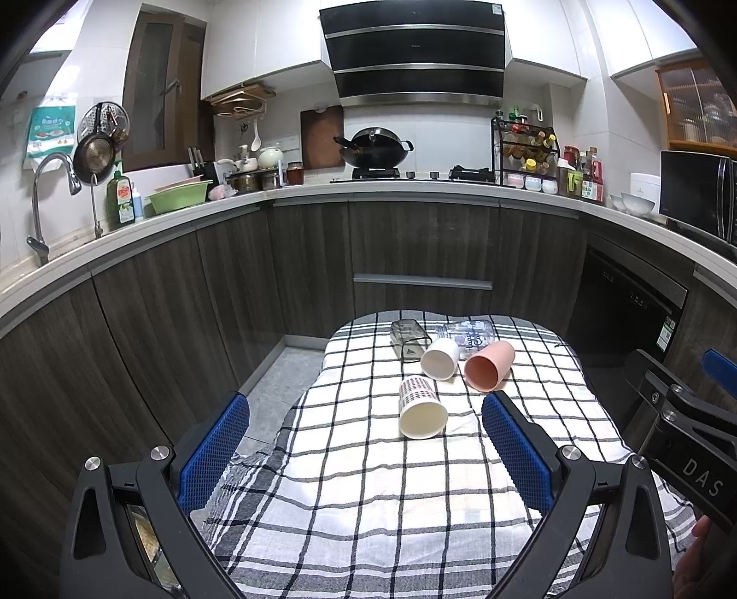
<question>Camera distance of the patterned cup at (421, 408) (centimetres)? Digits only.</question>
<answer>37.6</answer>
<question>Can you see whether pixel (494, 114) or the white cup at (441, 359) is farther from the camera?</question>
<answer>pixel (494, 114)</answer>
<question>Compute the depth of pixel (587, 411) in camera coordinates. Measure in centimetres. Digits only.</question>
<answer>38.3</answer>
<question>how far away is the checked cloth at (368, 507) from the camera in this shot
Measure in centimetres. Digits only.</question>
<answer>29.5</answer>
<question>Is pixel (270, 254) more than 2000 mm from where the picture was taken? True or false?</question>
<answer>False.</answer>
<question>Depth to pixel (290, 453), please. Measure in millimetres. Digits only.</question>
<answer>376</answer>
